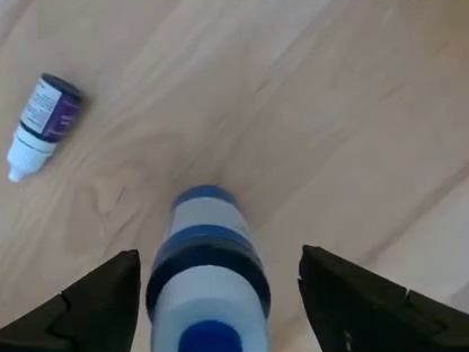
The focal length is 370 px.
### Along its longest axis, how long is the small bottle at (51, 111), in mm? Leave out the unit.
51

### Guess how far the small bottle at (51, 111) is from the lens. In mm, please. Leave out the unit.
153

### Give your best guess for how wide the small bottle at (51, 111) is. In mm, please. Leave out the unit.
18

